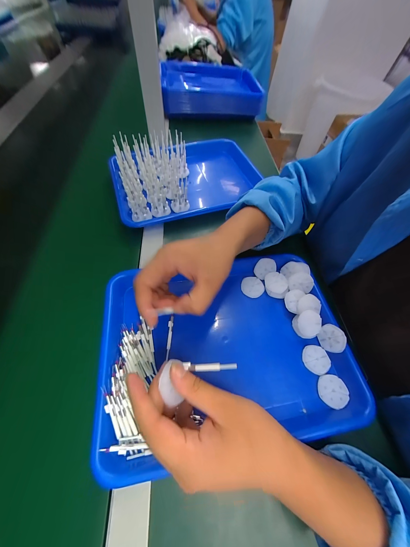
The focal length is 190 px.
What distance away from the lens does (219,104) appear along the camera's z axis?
0.621 metres

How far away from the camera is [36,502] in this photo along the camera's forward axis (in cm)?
48.0

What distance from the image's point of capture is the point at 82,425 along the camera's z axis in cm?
63.9

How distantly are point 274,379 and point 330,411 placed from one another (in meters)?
0.072

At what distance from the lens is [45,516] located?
471 millimetres

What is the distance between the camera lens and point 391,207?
20.7 centimetres

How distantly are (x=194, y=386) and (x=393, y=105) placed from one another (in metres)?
0.353

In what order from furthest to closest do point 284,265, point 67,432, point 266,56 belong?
point 266,56 → point 67,432 → point 284,265

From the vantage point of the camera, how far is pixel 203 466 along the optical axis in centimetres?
14.2

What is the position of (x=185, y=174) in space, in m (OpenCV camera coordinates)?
(-0.047, -0.240, 0.470)

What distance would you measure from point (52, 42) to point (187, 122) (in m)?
1.983

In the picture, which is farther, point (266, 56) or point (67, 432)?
point (266, 56)

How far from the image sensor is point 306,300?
0.978ft

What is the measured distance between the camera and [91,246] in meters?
0.634

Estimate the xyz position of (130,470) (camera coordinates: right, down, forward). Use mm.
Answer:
(-75, 200, 198)

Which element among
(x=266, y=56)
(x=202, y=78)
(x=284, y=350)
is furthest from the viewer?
(x=266, y=56)

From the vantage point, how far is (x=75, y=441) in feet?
1.992

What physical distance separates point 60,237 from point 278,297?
0.632m

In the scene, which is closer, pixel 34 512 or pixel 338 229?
pixel 338 229

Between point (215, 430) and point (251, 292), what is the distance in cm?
20.4

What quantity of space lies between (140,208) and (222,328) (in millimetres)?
280

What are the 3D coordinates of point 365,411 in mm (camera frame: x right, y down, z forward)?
(191, 164, 232)

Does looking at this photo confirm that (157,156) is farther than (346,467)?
Yes
